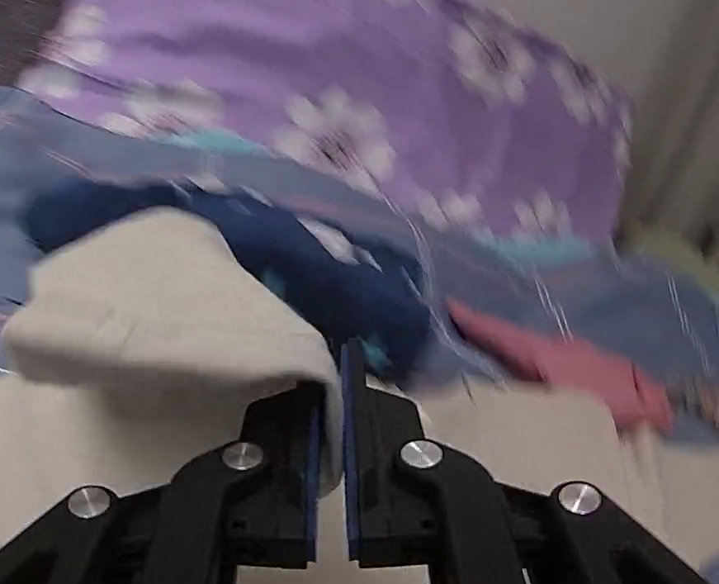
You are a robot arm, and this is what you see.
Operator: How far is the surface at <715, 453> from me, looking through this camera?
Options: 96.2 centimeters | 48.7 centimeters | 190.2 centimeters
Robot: 48.7 centimeters
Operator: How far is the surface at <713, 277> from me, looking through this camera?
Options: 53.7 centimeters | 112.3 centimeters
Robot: 112.3 centimeters
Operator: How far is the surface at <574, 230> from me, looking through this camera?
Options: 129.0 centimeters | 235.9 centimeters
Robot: 129.0 centimeters
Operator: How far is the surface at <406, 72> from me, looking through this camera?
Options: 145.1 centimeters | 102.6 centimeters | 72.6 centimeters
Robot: 102.6 centimeters
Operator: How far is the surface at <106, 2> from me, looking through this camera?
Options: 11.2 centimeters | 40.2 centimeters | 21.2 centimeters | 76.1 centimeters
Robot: 76.1 centimeters
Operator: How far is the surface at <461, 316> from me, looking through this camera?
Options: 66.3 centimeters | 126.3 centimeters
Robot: 66.3 centimeters
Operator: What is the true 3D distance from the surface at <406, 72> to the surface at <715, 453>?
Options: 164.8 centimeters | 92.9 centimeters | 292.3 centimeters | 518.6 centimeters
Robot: 92.9 centimeters
